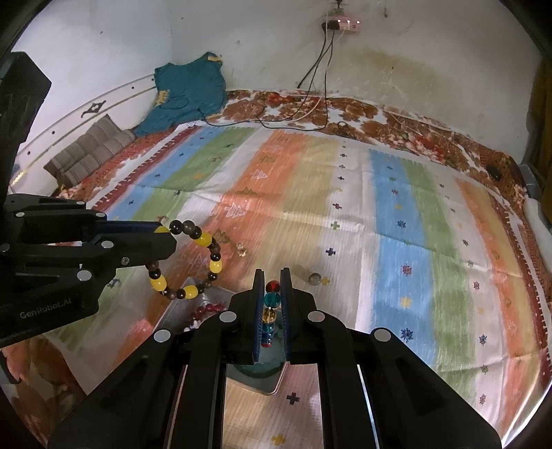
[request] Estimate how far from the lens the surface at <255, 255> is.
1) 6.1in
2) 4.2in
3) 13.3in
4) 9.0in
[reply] 3)
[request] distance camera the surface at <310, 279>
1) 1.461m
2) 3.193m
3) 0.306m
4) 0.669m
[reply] 3)
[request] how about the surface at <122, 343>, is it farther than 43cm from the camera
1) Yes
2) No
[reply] 2)
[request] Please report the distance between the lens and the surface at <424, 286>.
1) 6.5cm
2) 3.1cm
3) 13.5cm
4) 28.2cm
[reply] 4)
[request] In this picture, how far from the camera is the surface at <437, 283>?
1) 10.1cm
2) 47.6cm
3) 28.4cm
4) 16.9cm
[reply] 3)
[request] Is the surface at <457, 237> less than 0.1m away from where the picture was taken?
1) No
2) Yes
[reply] 1)
